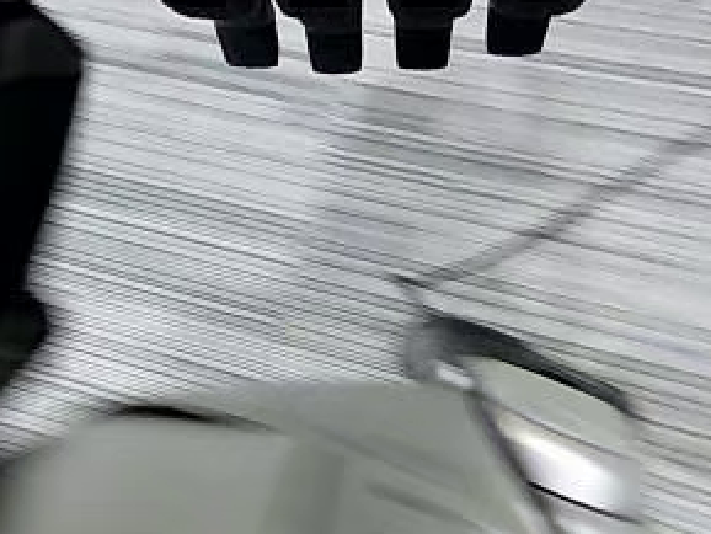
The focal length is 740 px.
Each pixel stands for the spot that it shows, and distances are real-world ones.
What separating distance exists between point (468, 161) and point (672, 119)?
17.1 centimetres

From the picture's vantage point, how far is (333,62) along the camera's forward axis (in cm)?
14.8

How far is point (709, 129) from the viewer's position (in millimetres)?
587

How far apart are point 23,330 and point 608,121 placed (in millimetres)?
587

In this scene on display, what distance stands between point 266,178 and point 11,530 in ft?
2.00

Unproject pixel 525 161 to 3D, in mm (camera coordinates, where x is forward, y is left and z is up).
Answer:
(625, -146, 92)

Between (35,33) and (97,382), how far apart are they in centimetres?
70.9

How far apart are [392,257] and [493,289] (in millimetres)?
92

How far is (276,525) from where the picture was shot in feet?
0.34

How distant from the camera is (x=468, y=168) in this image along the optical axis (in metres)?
0.64

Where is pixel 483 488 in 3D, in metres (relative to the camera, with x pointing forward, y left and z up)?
(0.116, -0.020, -0.033)

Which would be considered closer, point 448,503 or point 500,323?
point 448,503

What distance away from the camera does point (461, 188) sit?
639 millimetres

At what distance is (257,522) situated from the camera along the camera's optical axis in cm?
10.2

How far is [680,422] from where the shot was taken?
0.58m

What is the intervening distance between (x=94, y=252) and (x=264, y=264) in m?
0.18

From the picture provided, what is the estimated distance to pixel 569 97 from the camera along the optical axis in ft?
2.03

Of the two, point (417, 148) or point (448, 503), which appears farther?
point (417, 148)

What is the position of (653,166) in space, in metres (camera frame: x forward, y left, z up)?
(0.597, -0.245, 0.084)

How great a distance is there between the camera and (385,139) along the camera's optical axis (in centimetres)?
66.1
